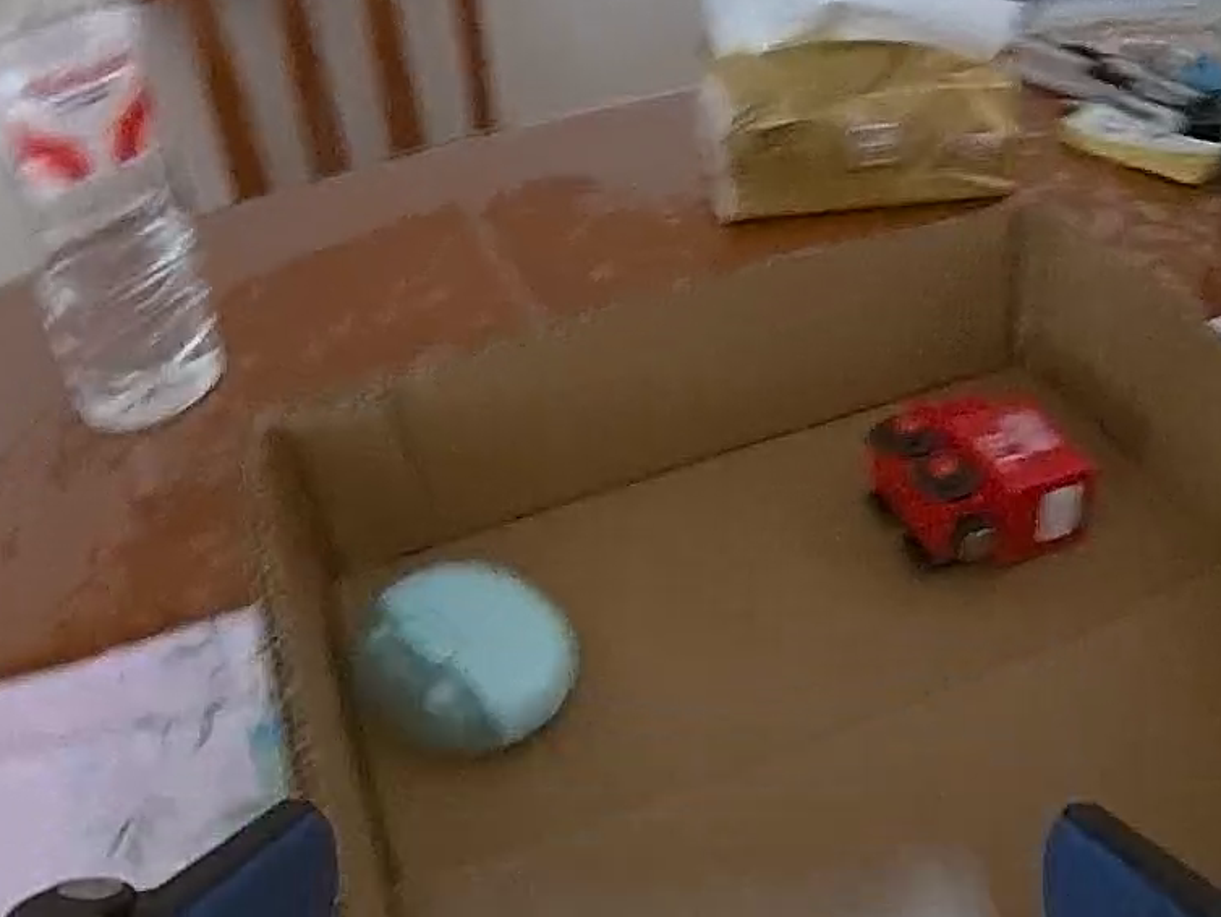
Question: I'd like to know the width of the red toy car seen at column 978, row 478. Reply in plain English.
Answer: The red toy car seen at column 978, row 478: about 6.2 centimeters.

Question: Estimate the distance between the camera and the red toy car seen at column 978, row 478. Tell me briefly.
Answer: Somewhere near 31.2 centimeters.

